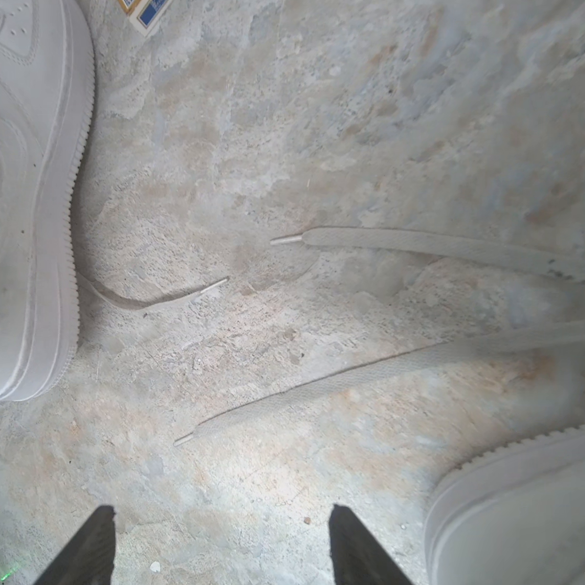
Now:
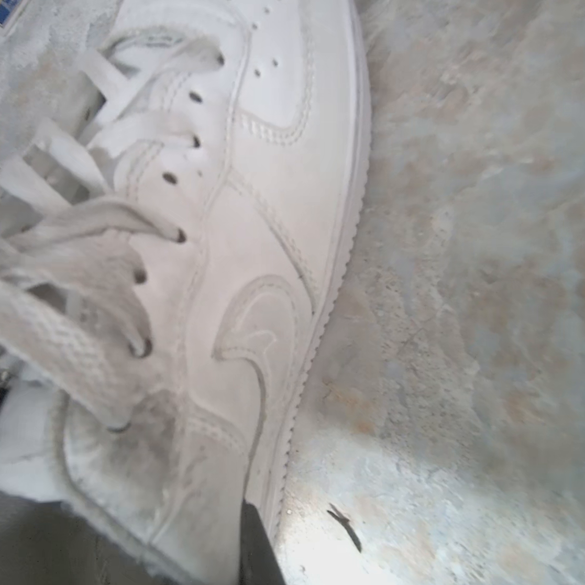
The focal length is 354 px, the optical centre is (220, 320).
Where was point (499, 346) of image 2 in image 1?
out of view
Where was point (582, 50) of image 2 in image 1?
out of view
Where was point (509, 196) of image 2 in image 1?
out of view
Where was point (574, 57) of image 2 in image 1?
out of view
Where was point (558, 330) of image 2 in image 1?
out of view
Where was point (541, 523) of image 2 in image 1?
out of view
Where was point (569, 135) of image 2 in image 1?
out of view
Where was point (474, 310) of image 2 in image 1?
out of view
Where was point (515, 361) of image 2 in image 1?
out of view
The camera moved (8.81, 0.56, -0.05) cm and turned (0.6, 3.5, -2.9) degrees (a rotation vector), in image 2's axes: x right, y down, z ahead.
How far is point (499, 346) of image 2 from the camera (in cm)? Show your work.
Same point in image 1: out of view, so can't triangulate
Estimated depth ≈ 12.2 cm
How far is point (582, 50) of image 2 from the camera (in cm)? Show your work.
Same point in image 1: out of view, so can't triangulate
Estimated depth ≈ 11.5 cm
